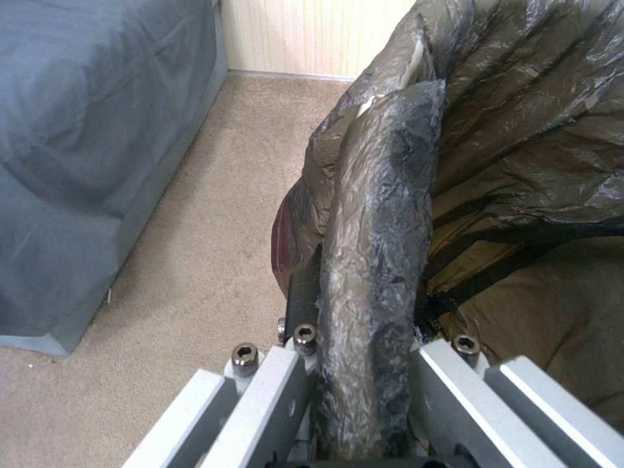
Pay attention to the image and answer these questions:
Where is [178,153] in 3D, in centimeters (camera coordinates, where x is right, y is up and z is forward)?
(-33.1, 15.7, 78.8)

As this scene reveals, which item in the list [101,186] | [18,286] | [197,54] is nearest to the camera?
[18,286]

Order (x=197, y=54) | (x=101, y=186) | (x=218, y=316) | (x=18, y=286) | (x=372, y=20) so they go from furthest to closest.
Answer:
(x=372, y=20) → (x=197, y=54) → (x=218, y=316) → (x=101, y=186) → (x=18, y=286)

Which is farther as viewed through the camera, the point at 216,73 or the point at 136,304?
the point at 216,73

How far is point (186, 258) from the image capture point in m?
0.659

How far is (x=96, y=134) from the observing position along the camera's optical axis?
18.84 inches

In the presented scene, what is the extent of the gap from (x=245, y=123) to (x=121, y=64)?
408mm

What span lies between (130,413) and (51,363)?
17.6cm

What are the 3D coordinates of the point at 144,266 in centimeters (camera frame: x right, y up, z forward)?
(-34.4, -4.6, 65.0)

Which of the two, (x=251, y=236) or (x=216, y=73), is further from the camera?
(x=216, y=73)

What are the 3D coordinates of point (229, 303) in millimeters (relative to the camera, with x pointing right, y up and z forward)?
(-156, -96, 603)

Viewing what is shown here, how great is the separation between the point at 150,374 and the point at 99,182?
250mm

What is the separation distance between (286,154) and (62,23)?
0.479 m

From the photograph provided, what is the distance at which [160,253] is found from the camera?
66.6 cm

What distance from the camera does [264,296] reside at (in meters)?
0.608

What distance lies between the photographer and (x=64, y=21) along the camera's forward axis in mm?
516

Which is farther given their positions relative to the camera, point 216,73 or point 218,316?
point 216,73

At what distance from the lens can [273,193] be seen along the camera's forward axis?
0.751 metres

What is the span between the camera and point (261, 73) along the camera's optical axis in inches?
41.61

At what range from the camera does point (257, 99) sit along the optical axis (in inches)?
38.27

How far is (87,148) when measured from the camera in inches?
18.26

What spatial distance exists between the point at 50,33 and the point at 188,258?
1.166 feet

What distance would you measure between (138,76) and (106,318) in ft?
1.116
